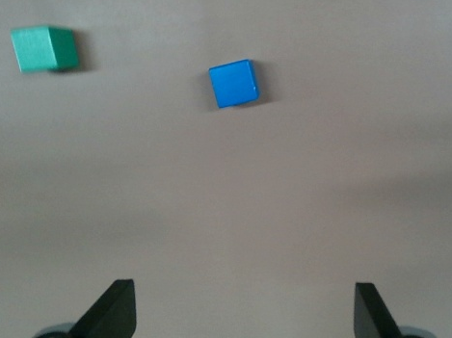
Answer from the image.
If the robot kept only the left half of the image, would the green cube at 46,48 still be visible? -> yes
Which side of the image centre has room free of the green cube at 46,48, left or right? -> right
